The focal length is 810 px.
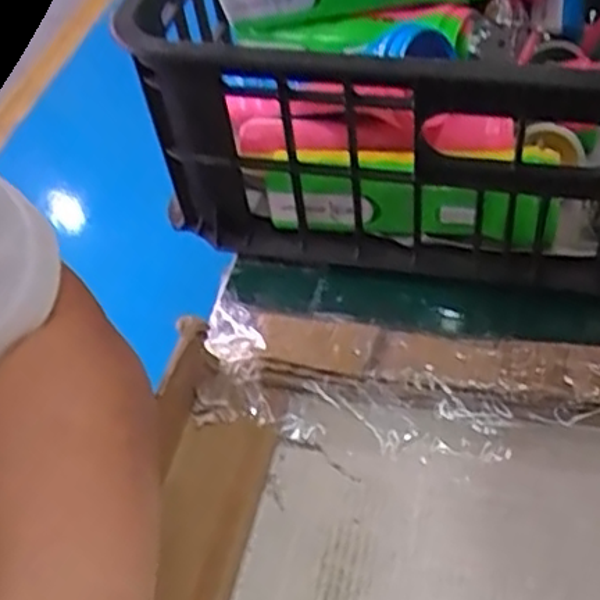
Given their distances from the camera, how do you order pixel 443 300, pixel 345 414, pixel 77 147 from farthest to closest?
pixel 77 147, pixel 443 300, pixel 345 414

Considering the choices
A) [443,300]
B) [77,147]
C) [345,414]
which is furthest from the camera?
[77,147]

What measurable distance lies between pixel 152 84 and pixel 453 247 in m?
0.178

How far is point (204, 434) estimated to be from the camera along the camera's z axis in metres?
0.392

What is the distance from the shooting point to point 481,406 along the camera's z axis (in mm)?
376

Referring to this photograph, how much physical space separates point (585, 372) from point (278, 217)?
18.4 centimetres

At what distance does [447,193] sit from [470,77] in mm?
78

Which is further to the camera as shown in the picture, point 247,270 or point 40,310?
point 247,270

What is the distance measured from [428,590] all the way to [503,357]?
4.40 inches

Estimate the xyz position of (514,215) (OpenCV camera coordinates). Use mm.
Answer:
(109, -43, 406)

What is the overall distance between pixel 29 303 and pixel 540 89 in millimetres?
219

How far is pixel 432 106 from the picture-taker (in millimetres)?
355

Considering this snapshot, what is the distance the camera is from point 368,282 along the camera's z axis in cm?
44.5

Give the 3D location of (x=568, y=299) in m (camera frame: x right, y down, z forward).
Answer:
(0.139, 0.000, 0.412)

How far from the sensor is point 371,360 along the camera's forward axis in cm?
39.3

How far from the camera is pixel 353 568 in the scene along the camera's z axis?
0.344 meters

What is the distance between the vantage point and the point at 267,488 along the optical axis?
37.5 centimetres

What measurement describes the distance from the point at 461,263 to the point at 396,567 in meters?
0.170

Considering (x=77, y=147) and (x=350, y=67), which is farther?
(x=77, y=147)

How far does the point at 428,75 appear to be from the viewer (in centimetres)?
34.7

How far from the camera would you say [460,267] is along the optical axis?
435mm

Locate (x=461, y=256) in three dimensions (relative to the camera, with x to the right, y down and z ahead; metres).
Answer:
(0.088, -0.024, 0.437)
